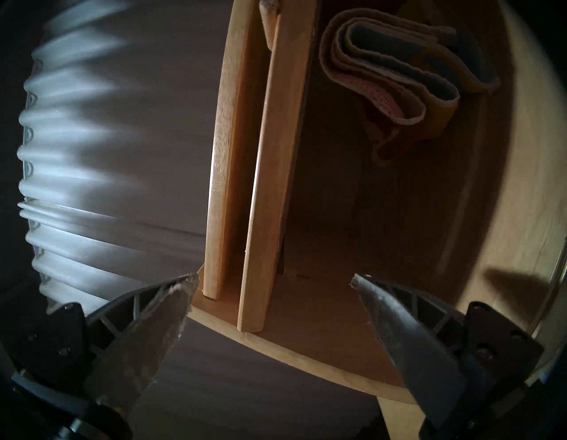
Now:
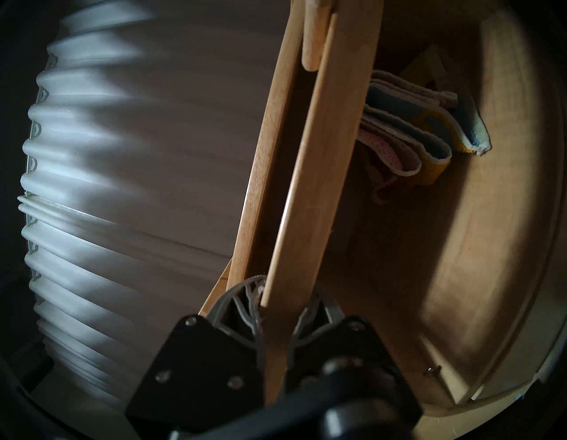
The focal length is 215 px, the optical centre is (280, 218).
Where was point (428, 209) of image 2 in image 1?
[437, 165]
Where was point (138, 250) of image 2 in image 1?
[141, 242]
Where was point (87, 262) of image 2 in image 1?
[93, 259]
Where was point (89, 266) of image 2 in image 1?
[96, 263]
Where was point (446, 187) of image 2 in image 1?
[456, 137]
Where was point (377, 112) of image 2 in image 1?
[368, 54]
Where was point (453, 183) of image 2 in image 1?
[463, 131]
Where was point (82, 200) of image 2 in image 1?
[80, 198]
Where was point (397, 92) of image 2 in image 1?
[388, 29]
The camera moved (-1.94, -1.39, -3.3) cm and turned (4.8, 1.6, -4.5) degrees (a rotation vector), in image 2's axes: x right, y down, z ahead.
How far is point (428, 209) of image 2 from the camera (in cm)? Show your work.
In image 1: (437, 165)
Lens distortion: too large to triangulate
Depth ≈ 25.0 cm
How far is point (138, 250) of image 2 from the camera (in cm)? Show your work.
In image 1: (141, 242)
Lens distortion: too large to triangulate
Depth ≈ 110.8 cm
